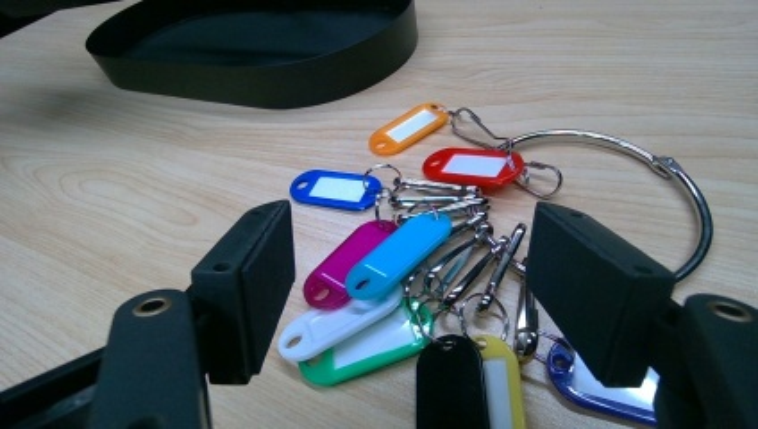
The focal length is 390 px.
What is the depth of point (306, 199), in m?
0.185
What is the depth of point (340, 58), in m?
0.227
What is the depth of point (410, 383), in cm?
12.3
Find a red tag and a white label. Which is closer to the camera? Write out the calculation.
Red tag: pixel (488, 168), depth ≈ 16.7 cm
White label: pixel (412, 126), depth ≈ 20.8 cm
Compare the depths: 16.7 < 20.8
Closer: red tag
